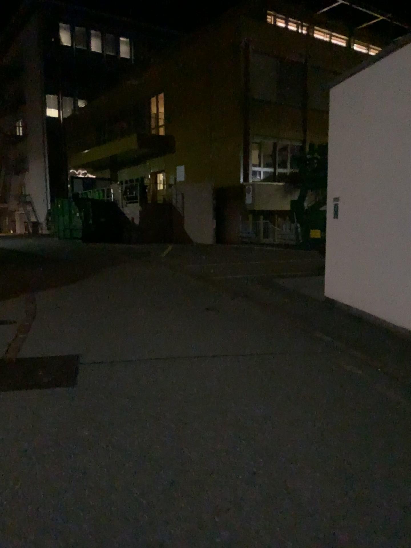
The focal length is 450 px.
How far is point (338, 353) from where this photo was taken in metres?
4.65

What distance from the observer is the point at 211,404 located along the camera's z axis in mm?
3418

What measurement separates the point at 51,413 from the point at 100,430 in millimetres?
468

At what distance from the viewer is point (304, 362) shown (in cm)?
439

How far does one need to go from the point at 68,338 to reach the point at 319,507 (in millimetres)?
3400

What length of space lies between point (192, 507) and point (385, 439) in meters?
1.46

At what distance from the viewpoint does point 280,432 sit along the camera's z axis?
3023mm

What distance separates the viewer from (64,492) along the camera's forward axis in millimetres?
2328

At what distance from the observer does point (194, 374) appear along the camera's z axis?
13.1 feet

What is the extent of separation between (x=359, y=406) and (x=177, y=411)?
1394mm

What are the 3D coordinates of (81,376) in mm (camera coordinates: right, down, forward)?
(-1058, 933, 3879)

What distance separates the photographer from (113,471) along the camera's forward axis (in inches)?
99.3

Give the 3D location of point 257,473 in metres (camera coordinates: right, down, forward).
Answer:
(0.29, 1.15, 2.54)

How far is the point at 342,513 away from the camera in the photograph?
223cm

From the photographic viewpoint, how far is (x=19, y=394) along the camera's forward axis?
3.54 meters

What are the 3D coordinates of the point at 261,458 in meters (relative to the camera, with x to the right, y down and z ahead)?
(0.34, 1.13, 2.69)

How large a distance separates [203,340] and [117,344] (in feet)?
3.00
